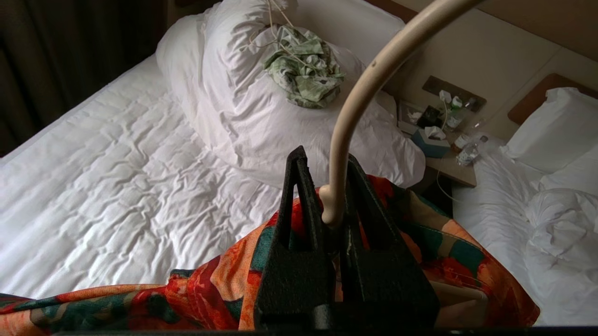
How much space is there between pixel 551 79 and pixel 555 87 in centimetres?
5.6

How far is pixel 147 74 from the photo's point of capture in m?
1.224

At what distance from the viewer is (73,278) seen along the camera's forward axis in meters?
0.711

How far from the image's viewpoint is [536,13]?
133.2 cm

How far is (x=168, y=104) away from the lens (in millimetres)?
1155

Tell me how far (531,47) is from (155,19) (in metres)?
2.091

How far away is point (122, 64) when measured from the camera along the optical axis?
1.903m

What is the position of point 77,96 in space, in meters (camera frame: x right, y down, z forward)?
(-1.263, -0.408, 1.693)

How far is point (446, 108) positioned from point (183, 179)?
1457 mm

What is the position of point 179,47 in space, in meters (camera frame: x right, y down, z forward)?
(-0.464, -0.465, 1.152)

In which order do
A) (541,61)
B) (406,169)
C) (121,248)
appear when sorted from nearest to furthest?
(121,248)
(406,169)
(541,61)

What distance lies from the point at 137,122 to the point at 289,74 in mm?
574

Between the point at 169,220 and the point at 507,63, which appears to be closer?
the point at 169,220

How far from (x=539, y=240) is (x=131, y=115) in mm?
1623

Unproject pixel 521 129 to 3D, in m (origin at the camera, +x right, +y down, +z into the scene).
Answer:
(1.203, -0.212, 1.625)

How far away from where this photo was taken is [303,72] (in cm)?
93.6

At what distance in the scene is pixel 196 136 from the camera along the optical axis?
1.099 meters

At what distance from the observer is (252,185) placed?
1037 millimetres

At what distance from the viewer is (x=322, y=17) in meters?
1.338

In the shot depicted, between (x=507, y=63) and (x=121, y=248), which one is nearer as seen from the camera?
(x=121, y=248)

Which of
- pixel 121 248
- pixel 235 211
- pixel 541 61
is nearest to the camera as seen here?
pixel 121 248

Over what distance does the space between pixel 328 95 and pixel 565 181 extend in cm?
137.5

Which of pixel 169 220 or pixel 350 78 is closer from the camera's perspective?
pixel 169 220
